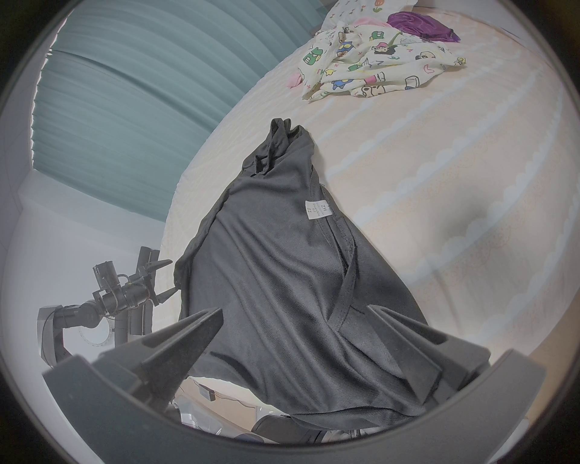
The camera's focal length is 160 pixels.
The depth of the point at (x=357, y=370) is 10.3 cm.
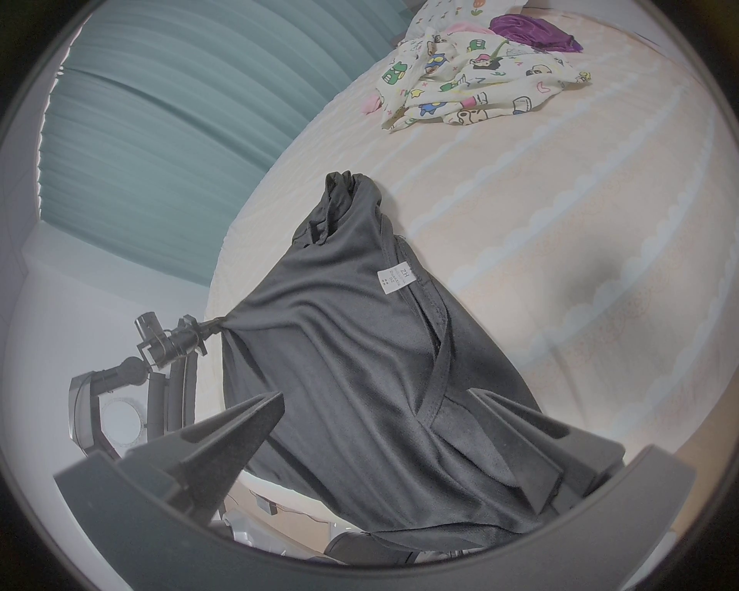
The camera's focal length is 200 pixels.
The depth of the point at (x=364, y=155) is 31.7 cm.
